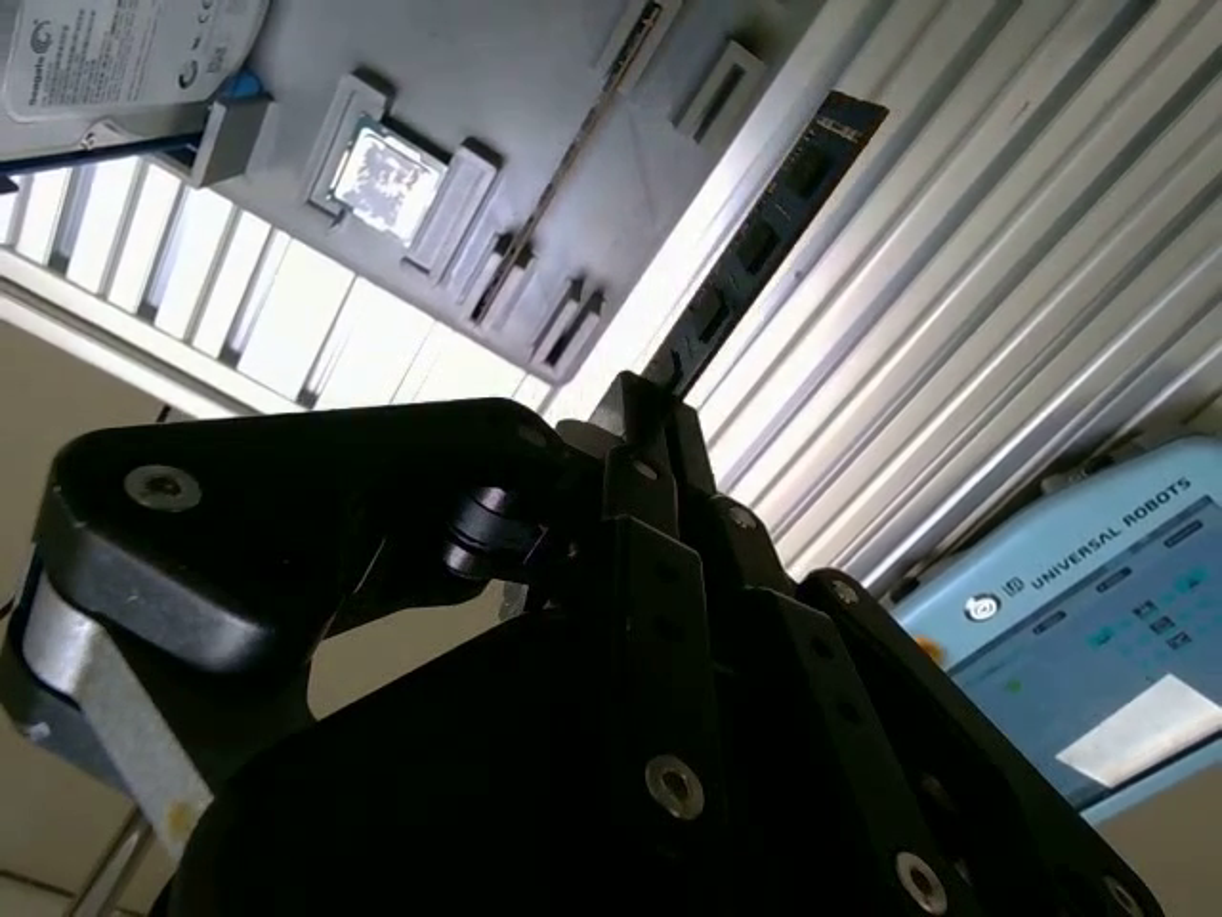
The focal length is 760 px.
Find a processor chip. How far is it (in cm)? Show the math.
Location: (388, 180)
Edge pixels: (343, 158), (428, 205)
Size in the image = √((428 - 343)² + (205 - 158)²) = 97 px
True size ≈ 3.7 cm
Distance from the camera = focal length · true size / size in the image = 760 · 3.7 / 97 = 29.0 cm
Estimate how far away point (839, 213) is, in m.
0.314
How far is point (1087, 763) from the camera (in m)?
0.429
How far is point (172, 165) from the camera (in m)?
0.270
